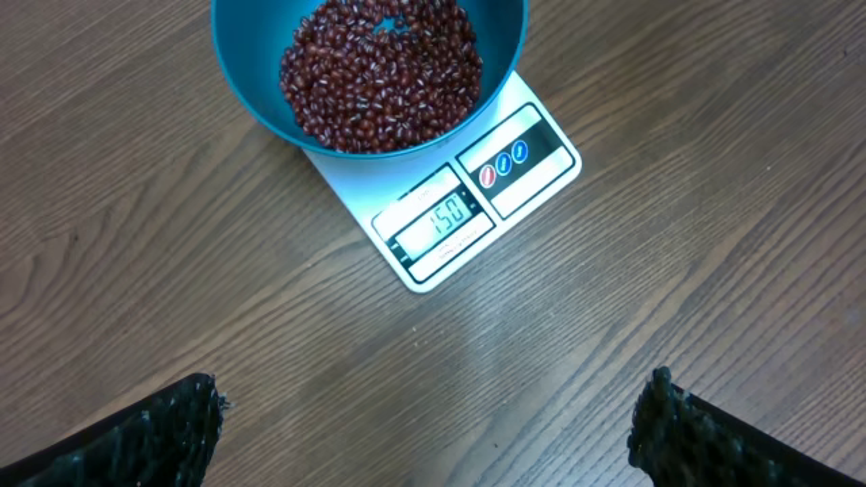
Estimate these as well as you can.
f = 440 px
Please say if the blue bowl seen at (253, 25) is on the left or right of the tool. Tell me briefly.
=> Relative to the gripper, the blue bowl seen at (253, 25) is on the left.
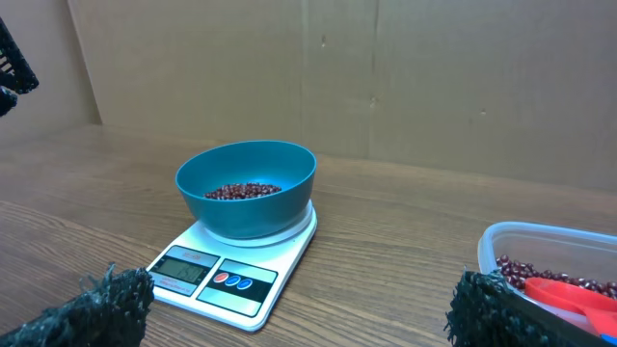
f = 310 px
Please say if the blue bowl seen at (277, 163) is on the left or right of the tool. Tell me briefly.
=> Relative to the gripper, the blue bowl seen at (277, 163) is on the left.
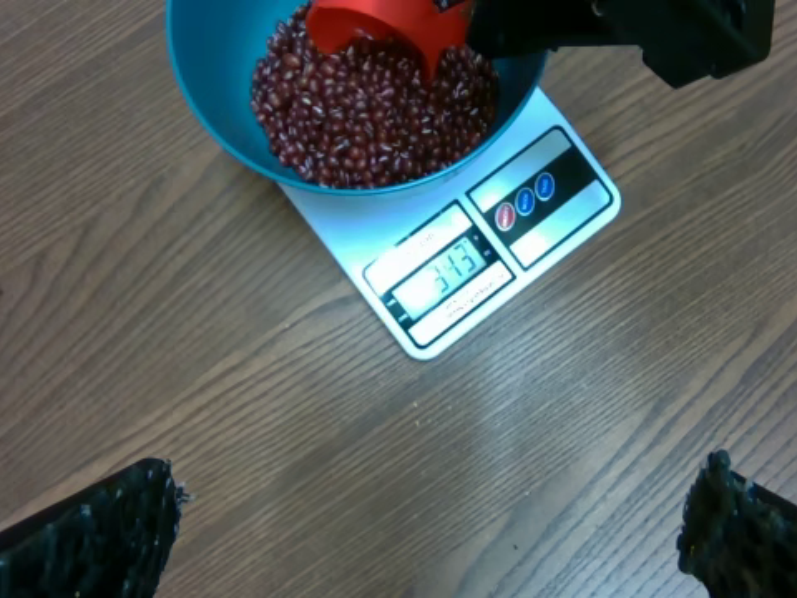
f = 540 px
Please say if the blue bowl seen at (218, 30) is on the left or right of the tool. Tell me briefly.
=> Relative to the gripper, the blue bowl seen at (218, 30) is on the left.
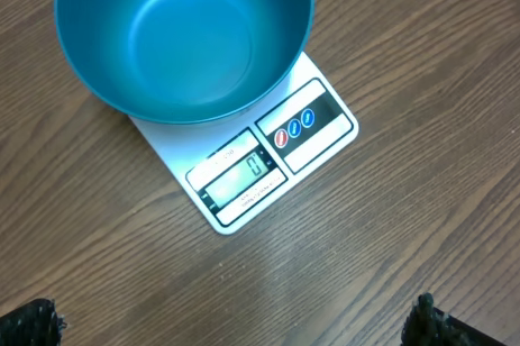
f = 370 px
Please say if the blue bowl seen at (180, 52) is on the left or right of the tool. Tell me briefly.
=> Relative to the gripper, the blue bowl seen at (180, 52) is on the left.
